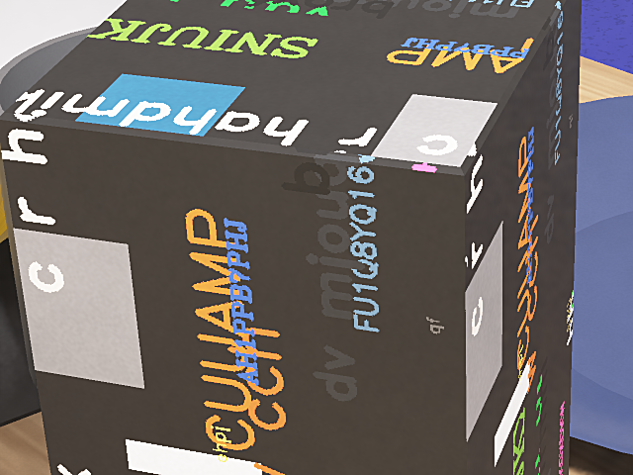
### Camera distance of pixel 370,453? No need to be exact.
10 inches

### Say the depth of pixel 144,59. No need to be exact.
10 inches

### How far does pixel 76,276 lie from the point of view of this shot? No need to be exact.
10 inches

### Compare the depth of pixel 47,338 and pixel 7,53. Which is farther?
Pixel 7,53

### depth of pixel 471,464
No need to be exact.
10 inches

